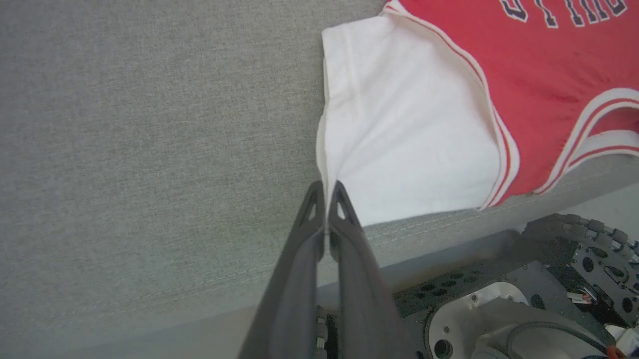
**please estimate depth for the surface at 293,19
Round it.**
Roughly 0.16 m from the viewpoint.

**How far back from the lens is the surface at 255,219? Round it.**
Roughly 0.15 m.

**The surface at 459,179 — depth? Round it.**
Roughly 0.16 m.

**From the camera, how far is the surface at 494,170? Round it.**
I'd say 0.17 m.

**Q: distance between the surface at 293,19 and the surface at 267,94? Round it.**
I get 0.06 m.

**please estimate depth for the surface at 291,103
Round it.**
The depth is 0.16 m.

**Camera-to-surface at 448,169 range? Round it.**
Roughly 0.16 m.

